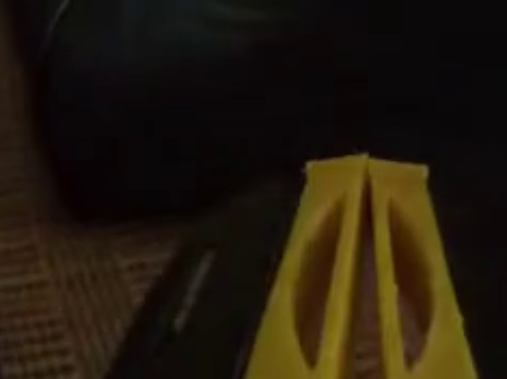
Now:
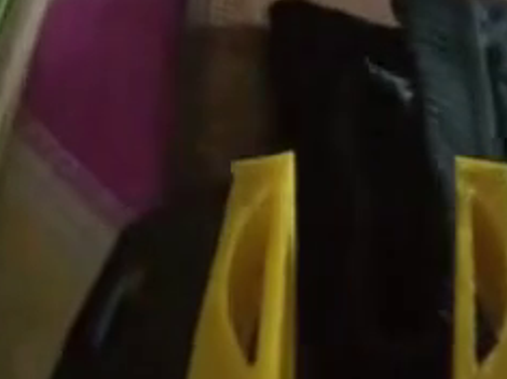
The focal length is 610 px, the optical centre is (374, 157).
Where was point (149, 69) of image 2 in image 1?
out of view
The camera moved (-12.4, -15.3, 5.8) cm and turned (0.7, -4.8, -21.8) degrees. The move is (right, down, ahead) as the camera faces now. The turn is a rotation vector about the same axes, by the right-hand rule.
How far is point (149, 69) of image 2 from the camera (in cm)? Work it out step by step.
Same point in image 1: out of view, so can't triangulate
Depth ≈ 34.9 cm
